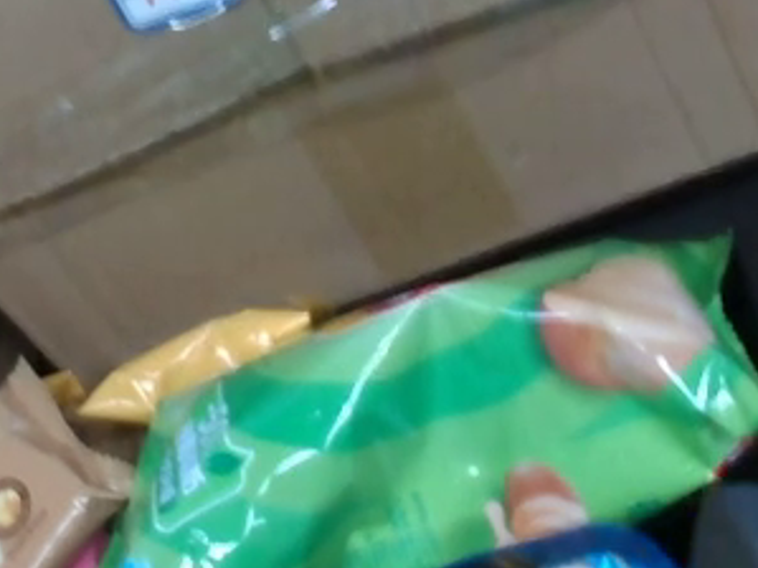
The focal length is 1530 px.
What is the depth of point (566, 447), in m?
0.367
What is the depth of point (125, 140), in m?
0.488
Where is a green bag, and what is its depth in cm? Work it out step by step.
Position in the image: (546, 394)
Edges: (340, 330), (440, 566)
Size in pixels = sqrt((440 - 340)^2 + (566 - 330)^2) = 256 px
True size: about 6.3 cm
Depth = focal length * true size / size in pixels = 1530 * 6.3 / 256 = 37.7 cm
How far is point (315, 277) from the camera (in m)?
0.526
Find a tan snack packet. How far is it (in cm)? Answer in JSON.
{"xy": [19, 495], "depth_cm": 45.9}
